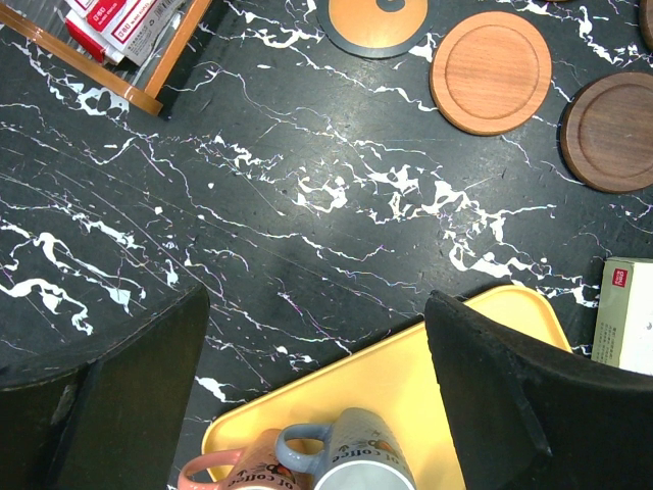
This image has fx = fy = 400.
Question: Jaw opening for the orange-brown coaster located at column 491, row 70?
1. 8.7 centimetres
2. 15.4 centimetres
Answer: 1. 8.7 centimetres

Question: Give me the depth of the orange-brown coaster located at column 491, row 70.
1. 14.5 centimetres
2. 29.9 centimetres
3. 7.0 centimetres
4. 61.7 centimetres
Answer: 2. 29.9 centimetres

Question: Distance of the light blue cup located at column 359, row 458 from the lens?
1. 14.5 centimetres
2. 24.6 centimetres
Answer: 2. 24.6 centimetres

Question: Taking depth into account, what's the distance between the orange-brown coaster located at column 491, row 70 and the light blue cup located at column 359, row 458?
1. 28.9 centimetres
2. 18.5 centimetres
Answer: 1. 28.9 centimetres

